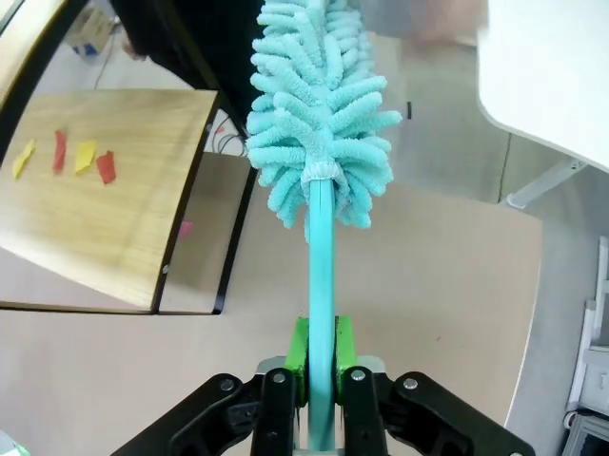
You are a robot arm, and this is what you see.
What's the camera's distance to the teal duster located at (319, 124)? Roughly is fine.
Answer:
5 inches.
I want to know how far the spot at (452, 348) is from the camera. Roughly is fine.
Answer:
15 inches.
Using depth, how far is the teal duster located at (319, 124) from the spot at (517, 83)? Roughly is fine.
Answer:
20 inches.
